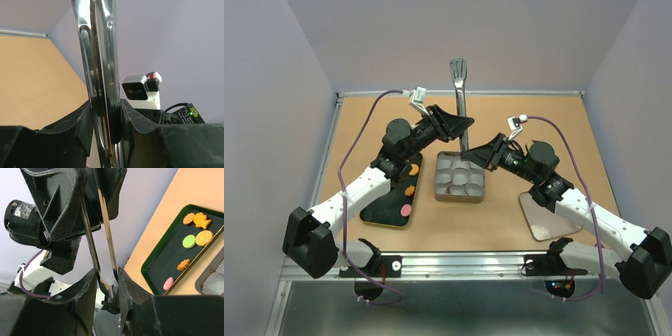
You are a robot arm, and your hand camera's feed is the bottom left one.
Q: if the hand moves 400 millimetres straight ahead, does it still fall short of the orange fish near (202, 220)
True or false?
A: False.
Q: Which is nearer the fingertip pads, the paper cup near (213, 280) or the yellow-green round near (189, 241)?
A: paper cup
Q: I need to know whether the pink round near (168, 283) is less than 200 millimetres from the hand's fingertips. True or false?
A: False.
Q: Could you tell me how far to the left or right the orange fish near (202, 220) is from the fingers, in mm? A rough figure will do. Digits only. Use signs: + is left.
A: -273
